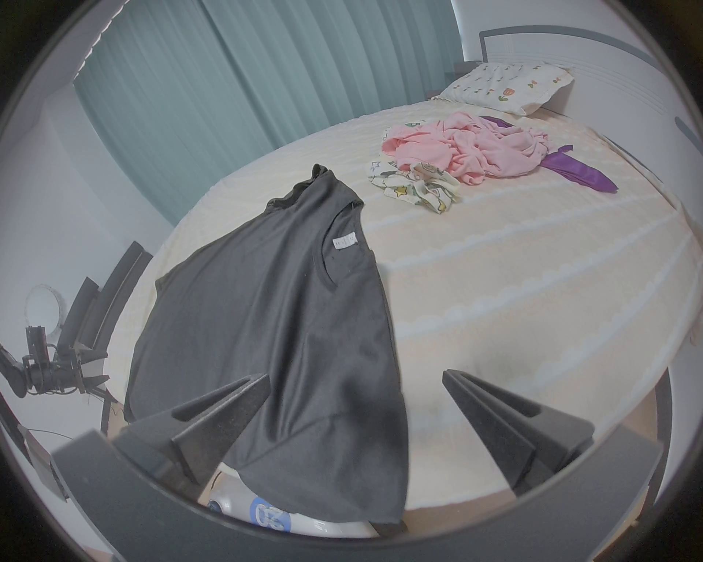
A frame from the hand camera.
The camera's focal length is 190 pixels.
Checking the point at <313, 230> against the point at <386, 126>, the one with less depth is the point at <313, 230>.
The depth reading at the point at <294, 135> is 124.4 centimeters.
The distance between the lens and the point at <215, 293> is 28.8 centimeters.
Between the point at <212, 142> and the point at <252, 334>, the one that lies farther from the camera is the point at <212, 142>.
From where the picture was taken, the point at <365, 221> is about 27.4 centimeters away.
